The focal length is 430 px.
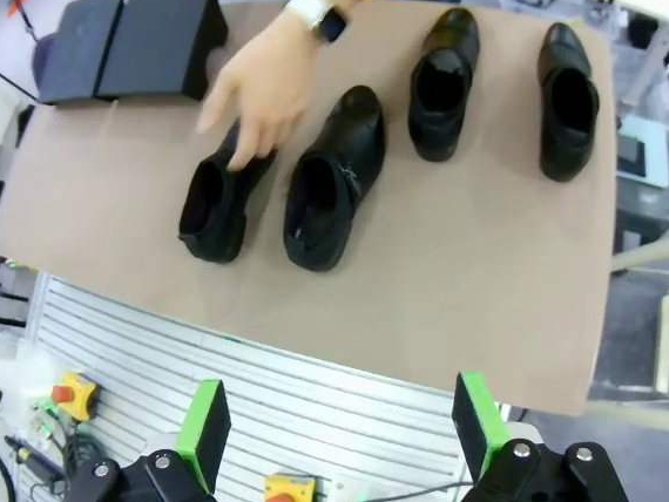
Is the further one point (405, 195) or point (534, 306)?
point (405, 195)

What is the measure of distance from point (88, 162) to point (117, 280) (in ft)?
0.87

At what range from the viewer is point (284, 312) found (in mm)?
560

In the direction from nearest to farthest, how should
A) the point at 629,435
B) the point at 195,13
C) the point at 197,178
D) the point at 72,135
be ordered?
the point at 197,178
the point at 195,13
the point at 72,135
the point at 629,435

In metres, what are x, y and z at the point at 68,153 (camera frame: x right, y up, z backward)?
(-0.549, 0.207, -0.747)

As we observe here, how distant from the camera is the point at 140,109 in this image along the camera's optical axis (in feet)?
2.35

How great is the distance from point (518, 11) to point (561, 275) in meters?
1.56

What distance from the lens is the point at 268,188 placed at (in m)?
0.61

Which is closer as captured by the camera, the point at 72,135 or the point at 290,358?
the point at 290,358

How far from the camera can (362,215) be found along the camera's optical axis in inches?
22.23

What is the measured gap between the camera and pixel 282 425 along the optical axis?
2.158 feet

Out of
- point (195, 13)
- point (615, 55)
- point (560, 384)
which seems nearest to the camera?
point (560, 384)

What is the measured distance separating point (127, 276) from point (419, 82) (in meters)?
0.53

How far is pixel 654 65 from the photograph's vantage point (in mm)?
756

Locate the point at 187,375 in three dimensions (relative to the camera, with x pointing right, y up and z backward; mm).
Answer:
(-267, -225, -719)

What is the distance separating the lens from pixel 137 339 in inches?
30.01

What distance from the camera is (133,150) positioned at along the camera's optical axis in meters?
0.69

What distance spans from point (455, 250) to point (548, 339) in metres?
0.16

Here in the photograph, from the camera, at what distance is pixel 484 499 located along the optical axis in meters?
0.08

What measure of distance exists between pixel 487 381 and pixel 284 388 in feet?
1.11

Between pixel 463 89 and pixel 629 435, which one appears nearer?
pixel 463 89

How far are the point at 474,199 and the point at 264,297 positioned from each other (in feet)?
1.01

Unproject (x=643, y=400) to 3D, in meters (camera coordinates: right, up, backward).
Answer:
(1.059, -0.502, -1.118)
